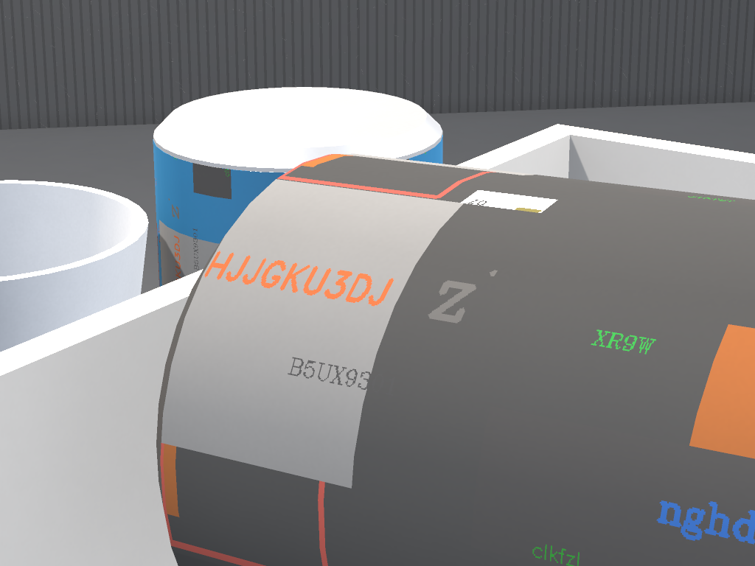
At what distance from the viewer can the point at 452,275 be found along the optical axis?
9.50 inches

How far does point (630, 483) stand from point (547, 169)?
0.18 meters

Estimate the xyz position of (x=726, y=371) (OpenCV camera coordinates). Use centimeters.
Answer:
(4.2, 1.1, 21.5)

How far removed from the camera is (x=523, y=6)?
380.6 centimetres

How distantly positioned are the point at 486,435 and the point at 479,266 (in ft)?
0.08

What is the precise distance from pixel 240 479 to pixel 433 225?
4.4cm

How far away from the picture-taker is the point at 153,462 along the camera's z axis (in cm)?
29.6

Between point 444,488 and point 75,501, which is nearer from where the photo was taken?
point 444,488

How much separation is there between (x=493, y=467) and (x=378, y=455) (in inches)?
0.68

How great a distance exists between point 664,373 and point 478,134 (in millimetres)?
3480

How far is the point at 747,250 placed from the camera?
0.23 metres

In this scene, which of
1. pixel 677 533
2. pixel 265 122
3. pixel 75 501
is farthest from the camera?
pixel 265 122

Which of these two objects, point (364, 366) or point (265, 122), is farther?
point (265, 122)

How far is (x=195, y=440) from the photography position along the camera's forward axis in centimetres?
25.4

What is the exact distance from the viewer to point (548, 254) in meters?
0.24

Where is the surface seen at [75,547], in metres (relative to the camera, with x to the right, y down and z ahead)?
(-0.048, 0.042, 0.283)

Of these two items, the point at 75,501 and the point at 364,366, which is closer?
the point at 364,366

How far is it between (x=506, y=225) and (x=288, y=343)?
3.4 centimetres

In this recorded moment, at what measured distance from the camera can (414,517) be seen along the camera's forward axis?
9.22 inches

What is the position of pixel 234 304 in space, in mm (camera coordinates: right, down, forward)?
(-20, 3, 255)

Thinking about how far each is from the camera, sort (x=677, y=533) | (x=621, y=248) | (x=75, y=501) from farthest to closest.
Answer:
(x=75, y=501), (x=621, y=248), (x=677, y=533)

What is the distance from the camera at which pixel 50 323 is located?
0.41 m

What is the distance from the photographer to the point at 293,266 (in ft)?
0.83
